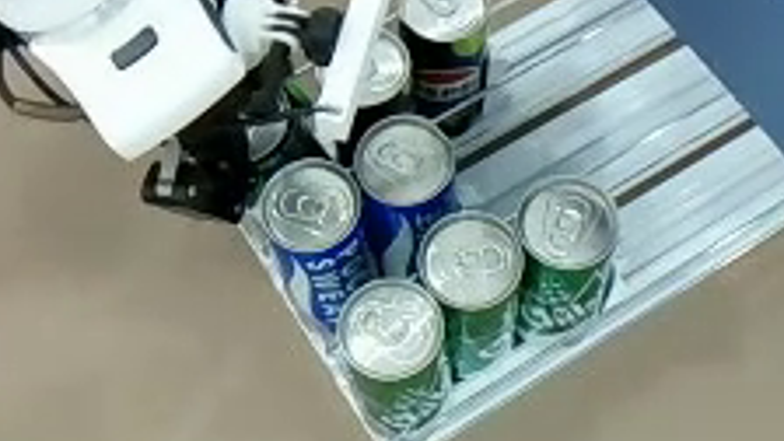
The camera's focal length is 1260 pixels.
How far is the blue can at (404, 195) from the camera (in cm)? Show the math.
Real size ≈ 4.4 cm
Opposite edges: (367, 198), (454, 192)
Size in pixels = √((454 − 367)² + (198 − 192)²) = 87 px
Depth = focal length × real size ÷ size in pixels = 1260 × 4.4 ÷ 87 = 63.7 cm
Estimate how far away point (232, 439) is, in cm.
73.1
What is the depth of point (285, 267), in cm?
65.9
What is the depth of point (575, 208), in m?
0.63
